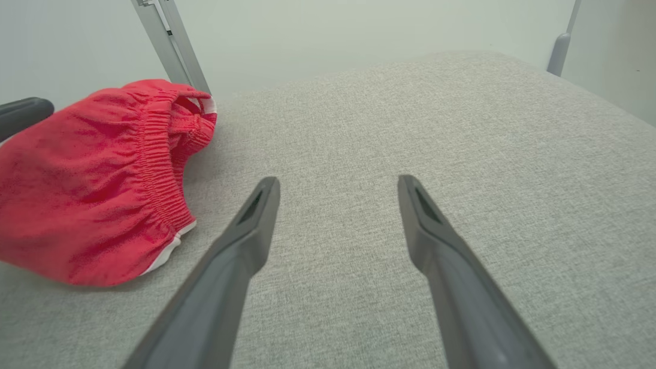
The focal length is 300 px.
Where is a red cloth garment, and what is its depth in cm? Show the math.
Position in the image: (73, 211)
Edge pixels: (63, 281), (101, 90)
Size in the image = sqrt((101 - 63)**2 + (281 - 90)**2) = 195 px
Actual size ~ 12.2 cm
Distance = focal length * actual size / size in the image = 300 * 12.2 / 195 = 18.8 cm
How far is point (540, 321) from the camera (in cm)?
14.7
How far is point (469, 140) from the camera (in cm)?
25.8
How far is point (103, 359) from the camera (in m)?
0.16
